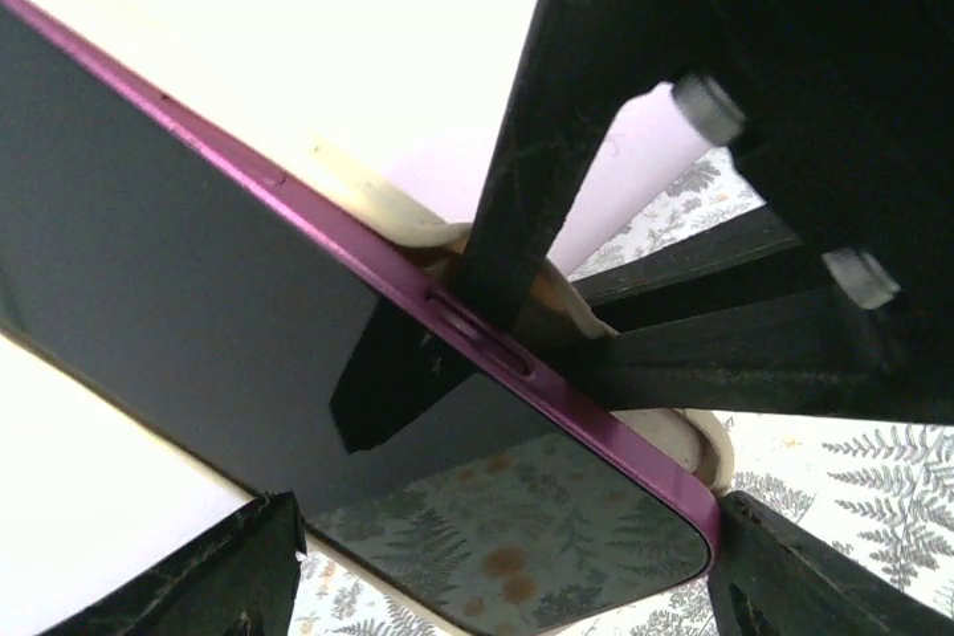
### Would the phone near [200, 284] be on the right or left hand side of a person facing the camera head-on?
Right.

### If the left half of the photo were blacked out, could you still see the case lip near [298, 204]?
No.

